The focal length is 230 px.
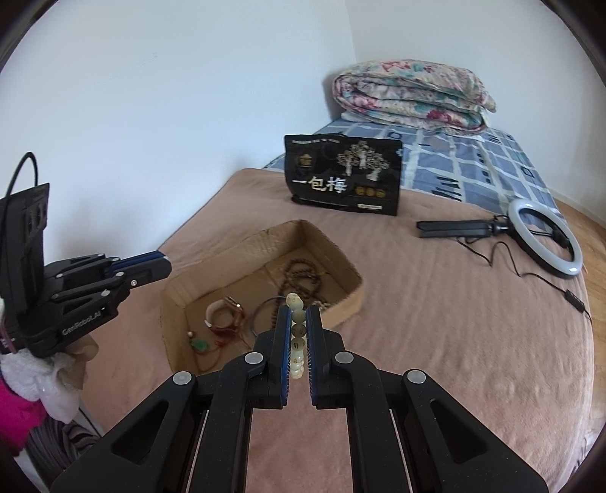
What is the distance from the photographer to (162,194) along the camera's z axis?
48.1 centimetres

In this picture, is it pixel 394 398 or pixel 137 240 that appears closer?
pixel 394 398

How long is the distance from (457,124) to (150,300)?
1.211m

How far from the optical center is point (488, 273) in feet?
0.971

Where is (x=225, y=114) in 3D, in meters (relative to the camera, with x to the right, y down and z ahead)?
(-0.204, -0.387, 0.552)

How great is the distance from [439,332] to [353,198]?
0.953 feet

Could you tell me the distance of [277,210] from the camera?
508 mm

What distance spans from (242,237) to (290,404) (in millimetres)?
326

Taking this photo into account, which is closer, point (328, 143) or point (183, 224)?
point (328, 143)

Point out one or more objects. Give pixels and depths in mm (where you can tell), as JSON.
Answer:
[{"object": "green pendant", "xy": [200, 345], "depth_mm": 298}, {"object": "pale green bead bracelet", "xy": [297, 334]}, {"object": "open cardboard box", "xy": [333, 262], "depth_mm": 334}]

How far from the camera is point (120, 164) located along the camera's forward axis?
0.362 metres

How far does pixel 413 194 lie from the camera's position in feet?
1.529

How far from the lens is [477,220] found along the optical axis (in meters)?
0.350

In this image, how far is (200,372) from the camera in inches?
10.68

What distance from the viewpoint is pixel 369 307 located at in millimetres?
309

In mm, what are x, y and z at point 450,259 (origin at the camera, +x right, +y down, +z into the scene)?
(258, 13, 335)

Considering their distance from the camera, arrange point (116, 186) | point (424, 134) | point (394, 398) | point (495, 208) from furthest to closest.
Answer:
point (424, 134) > point (495, 208) > point (116, 186) > point (394, 398)

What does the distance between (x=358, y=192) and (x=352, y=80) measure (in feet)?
2.481
